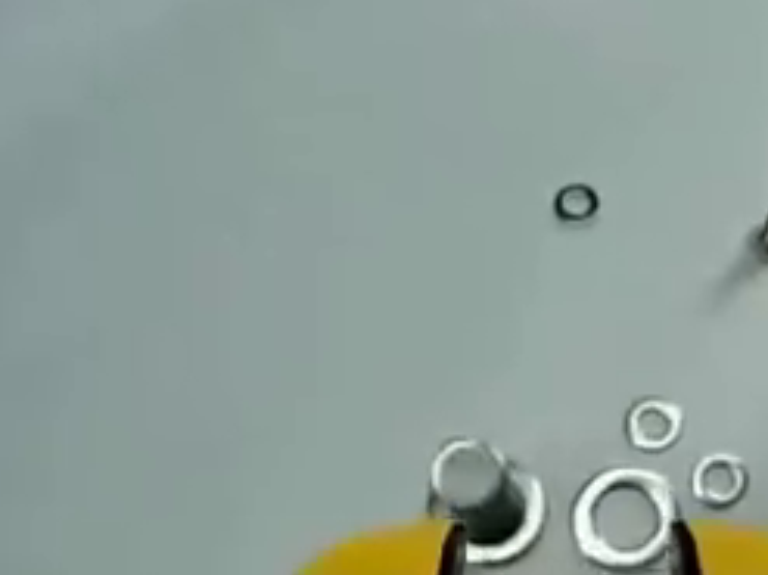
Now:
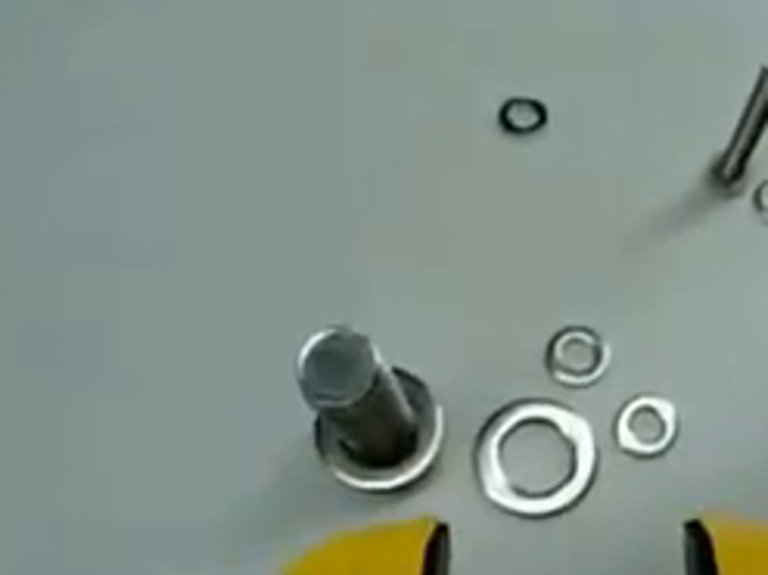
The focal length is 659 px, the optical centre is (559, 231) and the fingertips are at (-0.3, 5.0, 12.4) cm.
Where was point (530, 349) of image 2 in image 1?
[609, 422]
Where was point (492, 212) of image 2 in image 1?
[560, 300]
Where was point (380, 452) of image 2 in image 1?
[495, 531]
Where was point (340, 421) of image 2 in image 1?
[469, 514]
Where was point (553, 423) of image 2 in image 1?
[637, 486]
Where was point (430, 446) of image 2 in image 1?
[534, 517]
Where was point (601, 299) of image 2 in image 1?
[669, 369]
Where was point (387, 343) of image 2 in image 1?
[495, 440]
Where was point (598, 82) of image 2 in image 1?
[638, 161]
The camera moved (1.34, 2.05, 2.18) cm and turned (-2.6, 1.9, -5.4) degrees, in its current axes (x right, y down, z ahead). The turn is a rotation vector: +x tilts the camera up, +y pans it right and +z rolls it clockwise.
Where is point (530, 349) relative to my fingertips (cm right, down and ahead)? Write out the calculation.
In image 1: (609, 422)
Lens distortion: too large to triangulate
Depth: about 20.2 cm
Right of the camera = (x - centre x) * depth / focal length = (530 - 559) * 20.2 / 659 = -0.9 cm
Down from the camera = (y - centre y) * depth / focal length = (349 - 231) * 20.2 / 659 = 3.6 cm
Offset = (right, down, depth) - fingertips = (-0.9, 3.6, 20.2) - (-0.3, 5.0, 12.4) = (-0.6, -1.4, 7.8) cm
Between the fingers? no
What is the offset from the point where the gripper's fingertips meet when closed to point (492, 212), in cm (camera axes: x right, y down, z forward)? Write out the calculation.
In image 1: (560, 300)
Lens distortion: small
Corrected for the turn = (560, 300) rotated by (2.6, -1.9, 5.4) degrees = (533, 269)
Disparity in y = 269 - 212 = 57 px
Pixels from centre = 269 - 231 = 38 px
Depth = (focal length * move down - pixels from centre * move ahead) / disparity = (659 * 2.05 - 38 * 2.18) / 57 = (1350.95 - 82.84) / 57 = 1268.11 / 57 = 22.2 cm
Right of the camera = (x - centre x) * depth / focal length = (492 - 559) * 22.2 / 659 = -2.3 cm
Down from the camera = (y - centre y) * depth / focal length = (212 - 231) * 22.2 / 659 = -0.6 cm
Offset = (right, down, depth) - fingertips = (-2.3, -0.6, 22.2) - (-0.3, 5.0, 12.4) = (-2.0, -5.6, 9.8) cm
Between the fingers? no
